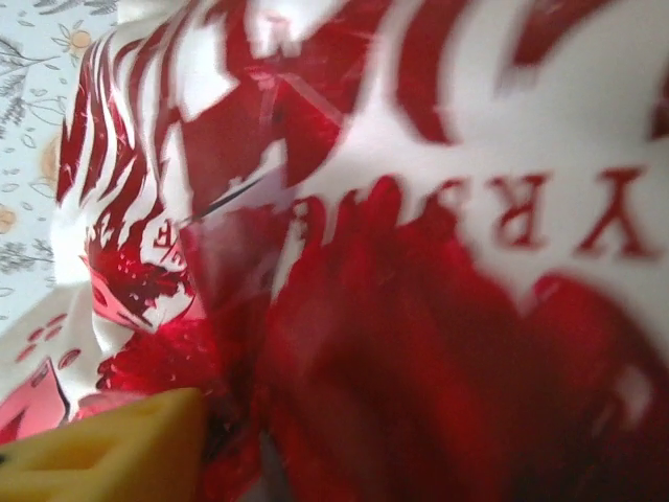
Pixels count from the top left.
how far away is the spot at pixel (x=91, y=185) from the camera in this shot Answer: 11.9 centimeters
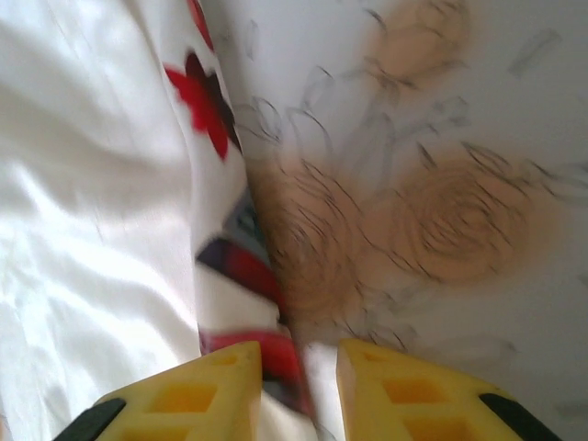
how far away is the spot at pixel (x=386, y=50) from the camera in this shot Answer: 7.8 centimeters
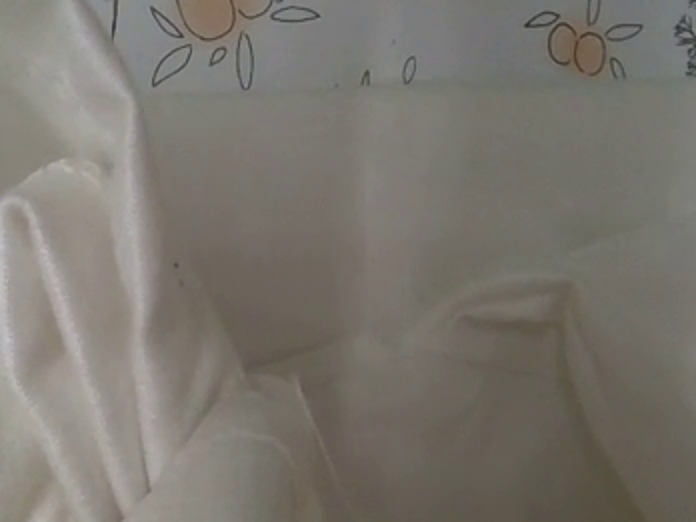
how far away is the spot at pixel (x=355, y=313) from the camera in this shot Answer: 16.7 centimeters
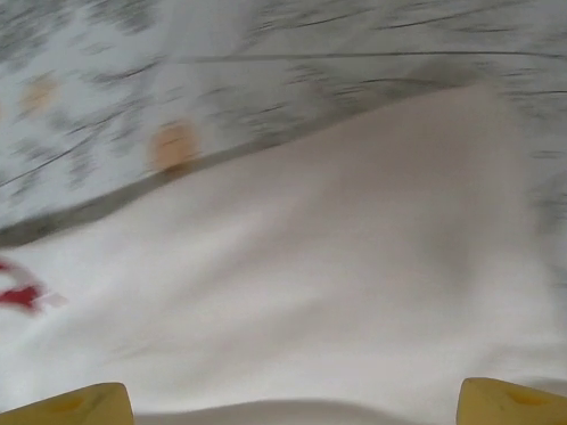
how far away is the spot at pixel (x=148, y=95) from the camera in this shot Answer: 17.9 centimeters
